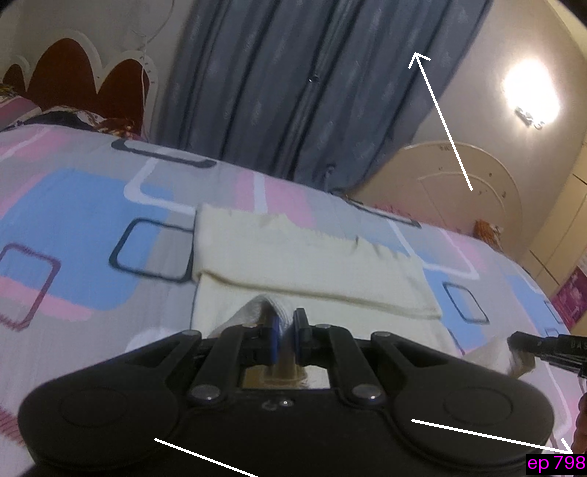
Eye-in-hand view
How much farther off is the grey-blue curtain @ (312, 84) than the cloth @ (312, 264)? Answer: 30.9 inches
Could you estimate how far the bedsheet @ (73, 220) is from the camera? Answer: 11.3 inches
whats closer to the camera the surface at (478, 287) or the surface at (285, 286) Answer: The surface at (285, 286)
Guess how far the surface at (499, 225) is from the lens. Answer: 68.9 inches
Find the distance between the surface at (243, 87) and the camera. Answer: 45.0 inches
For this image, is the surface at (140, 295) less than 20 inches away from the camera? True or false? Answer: True
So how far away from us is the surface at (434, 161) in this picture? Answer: 57.2 inches
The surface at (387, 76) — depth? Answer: 44.5 inches
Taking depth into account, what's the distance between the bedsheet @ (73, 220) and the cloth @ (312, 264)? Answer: 13.7 inches
